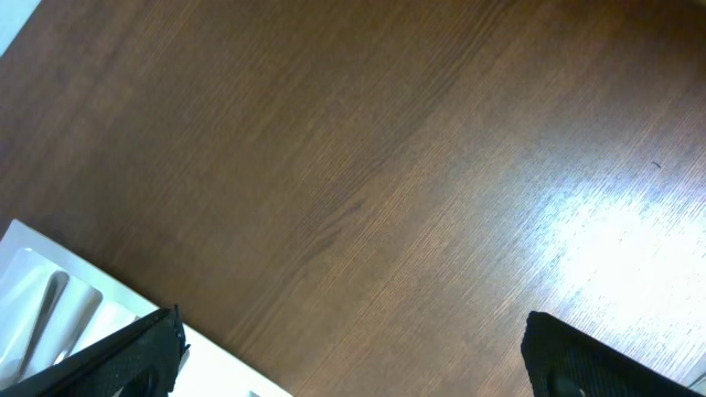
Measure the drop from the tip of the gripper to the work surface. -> 28.7 centimeters.
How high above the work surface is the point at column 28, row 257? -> 3.3 centimeters.
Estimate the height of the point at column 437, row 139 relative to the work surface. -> 0.0 centimeters.
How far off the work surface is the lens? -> 38.1 centimeters.
